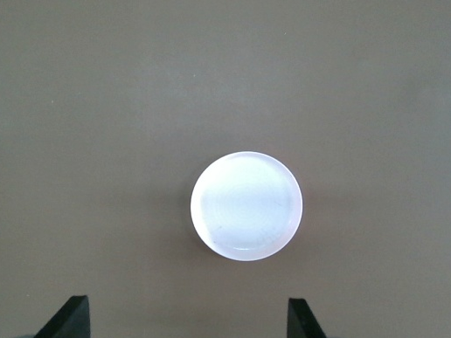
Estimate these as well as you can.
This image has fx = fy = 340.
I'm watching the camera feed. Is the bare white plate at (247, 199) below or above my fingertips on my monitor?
Above
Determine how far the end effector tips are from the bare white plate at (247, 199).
About 41.7 cm
